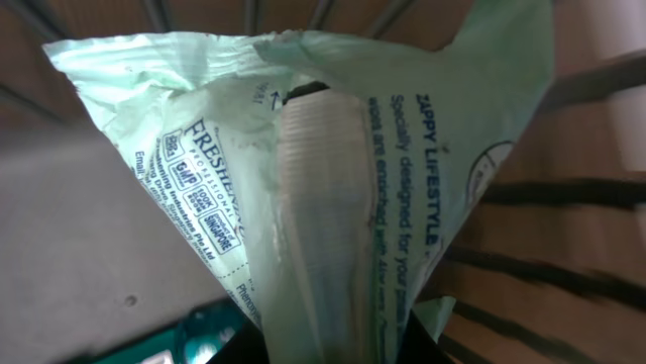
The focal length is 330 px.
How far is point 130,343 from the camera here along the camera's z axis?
0.197m

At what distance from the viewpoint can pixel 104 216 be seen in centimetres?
19.4

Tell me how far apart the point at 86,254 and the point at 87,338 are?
5.0 centimetres

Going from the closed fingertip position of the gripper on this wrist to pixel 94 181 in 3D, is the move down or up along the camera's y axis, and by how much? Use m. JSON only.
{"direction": "up", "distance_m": 0.034}

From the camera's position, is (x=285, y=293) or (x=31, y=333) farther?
(x=31, y=333)

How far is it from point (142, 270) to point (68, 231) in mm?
47

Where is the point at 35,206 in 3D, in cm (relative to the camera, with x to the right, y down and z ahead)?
(-16.6, 1.4, 18.6)

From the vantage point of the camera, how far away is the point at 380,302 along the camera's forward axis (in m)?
0.069

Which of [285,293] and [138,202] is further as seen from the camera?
[138,202]

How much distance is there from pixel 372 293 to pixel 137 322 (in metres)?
0.189

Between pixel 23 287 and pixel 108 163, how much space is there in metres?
0.083

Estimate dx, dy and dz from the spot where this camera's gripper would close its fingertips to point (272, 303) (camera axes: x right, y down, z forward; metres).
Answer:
(-0.010, -0.008, -0.026)

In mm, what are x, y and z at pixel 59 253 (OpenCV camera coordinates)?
(-155, 41, 188)

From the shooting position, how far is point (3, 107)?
165 millimetres

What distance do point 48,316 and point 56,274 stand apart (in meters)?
0.024

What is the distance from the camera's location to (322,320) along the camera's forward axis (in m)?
0.067

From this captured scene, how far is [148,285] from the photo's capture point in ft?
0.656

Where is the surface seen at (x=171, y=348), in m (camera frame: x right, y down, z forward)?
(-0.090, 0.097, 0.191)

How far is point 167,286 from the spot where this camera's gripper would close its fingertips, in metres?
0.148

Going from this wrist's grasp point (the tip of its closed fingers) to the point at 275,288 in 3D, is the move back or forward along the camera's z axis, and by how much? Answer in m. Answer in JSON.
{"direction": "back", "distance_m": 0.026}

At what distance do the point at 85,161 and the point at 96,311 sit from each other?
8.9 cm

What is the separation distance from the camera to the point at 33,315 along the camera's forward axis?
0.608 ft

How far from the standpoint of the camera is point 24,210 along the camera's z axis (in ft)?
0.605

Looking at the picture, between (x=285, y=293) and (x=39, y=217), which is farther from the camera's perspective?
(x=39, y=217)

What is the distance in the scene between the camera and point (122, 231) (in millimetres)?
196
